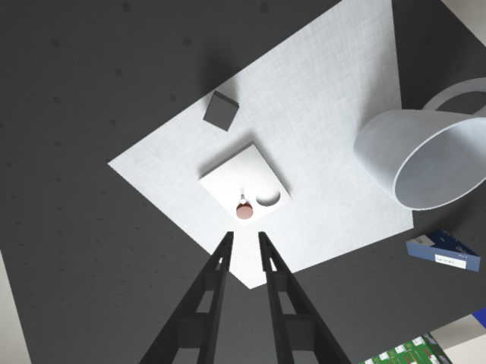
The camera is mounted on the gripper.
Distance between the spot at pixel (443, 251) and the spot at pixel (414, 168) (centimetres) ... 19.6
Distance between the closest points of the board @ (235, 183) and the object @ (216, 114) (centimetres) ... 3.0
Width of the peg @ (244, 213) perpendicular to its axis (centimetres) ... 2.4
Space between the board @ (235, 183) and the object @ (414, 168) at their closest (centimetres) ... 8.9
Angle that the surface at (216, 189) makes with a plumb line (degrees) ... 90
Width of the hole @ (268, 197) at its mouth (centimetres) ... 3.3
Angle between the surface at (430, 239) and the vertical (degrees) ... 0
